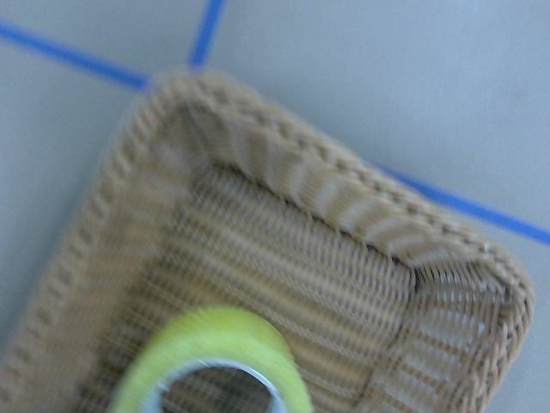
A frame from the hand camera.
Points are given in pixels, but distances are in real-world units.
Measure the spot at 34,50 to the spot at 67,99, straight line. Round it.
4 cm

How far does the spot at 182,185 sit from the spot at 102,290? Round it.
8 cm

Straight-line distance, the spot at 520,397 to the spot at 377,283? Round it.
15 cm

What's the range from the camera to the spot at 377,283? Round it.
28 cm

